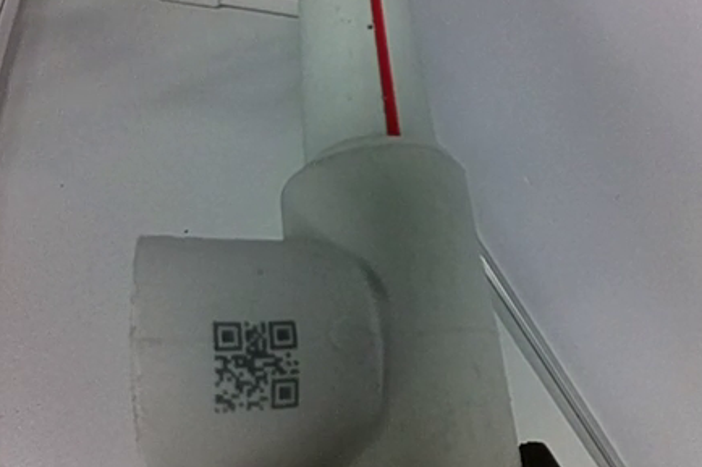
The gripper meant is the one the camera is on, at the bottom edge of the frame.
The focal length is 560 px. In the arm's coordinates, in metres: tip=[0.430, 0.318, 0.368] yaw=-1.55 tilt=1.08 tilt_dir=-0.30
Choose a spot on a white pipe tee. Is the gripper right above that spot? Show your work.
White pipe tee: at (390, 348)
Going straight down, the gripper lands at: (439, 465)
Error right in the picture: about -0.024 m
Error up in the picture: about 0.014 m
Picture right, in the arm's axes = (cos(yaw), sin(yaw)) = (cos(-1.55), sin(-1.55)) = (0.021, -1.000)
Picture up, in the arm's axes = (-sin(yaw), cos(yaw)) = (1.000, 0.021)
Move = error right * picture right + error up * picture up = -0.024 * (0.021, -1.000) + 0.014 * (1.000, 0.021) = (0.013, 0.024) m
Target = tip + move = (0.430, 0.318) + (0.013, 0.024) = (0.443, 0.342) m
Length of the move = sqrt(0.013^2 + 0.024^2) = 0.027 m
Lined up (within 0.02 m)? 0.027 >= 0.02, so no
